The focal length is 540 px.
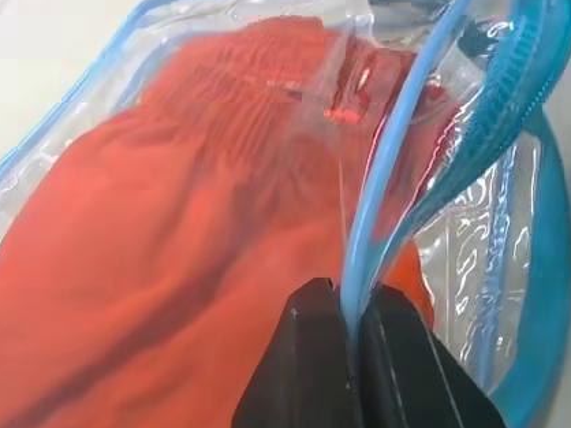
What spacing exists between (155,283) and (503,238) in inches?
4.33

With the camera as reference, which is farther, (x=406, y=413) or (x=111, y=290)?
(x=111, y=290)

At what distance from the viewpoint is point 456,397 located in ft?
0.21

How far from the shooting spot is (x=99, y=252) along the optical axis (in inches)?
6.32

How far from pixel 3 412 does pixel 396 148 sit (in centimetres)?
12.5

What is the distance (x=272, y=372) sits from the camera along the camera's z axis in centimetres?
6.6

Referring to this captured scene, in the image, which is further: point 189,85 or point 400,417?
point 189,85

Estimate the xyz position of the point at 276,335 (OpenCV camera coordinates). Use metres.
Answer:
(-0.001, 0.017, 0.074)

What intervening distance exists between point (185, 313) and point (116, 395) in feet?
0.10

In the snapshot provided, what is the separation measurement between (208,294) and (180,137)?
54 millimetres

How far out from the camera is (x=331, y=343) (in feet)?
0.23

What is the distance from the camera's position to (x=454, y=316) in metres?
0.17

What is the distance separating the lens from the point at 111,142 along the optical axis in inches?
7.15

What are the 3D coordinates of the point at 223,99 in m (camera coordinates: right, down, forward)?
(-0.021, -0.038, 0.182)

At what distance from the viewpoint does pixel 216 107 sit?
0.592 feet

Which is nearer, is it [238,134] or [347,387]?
[347,387]

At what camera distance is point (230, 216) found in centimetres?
16.4

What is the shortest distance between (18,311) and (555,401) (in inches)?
6.45

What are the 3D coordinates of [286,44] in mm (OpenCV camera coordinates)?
(0, -56, 185)

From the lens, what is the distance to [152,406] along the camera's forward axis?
0.466ft
